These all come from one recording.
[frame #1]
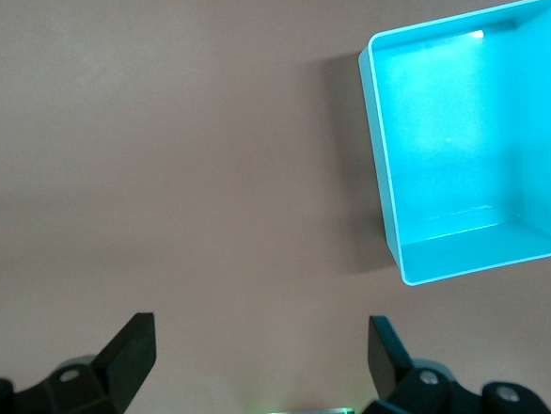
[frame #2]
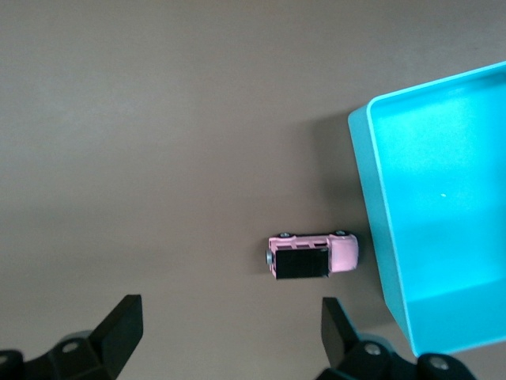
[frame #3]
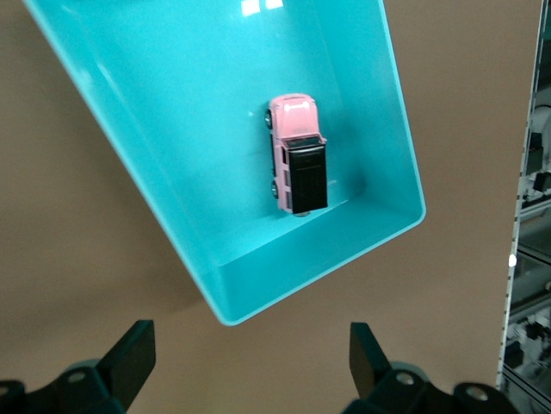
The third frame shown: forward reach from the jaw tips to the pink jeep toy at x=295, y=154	188 mm
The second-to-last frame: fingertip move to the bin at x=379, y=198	159 mm right; 29 mm up; 198 mm forward
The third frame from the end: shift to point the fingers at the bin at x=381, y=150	131 mm right; 74 mm up
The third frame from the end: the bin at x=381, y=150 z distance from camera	463 mm
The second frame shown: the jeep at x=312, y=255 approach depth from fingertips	233 mm
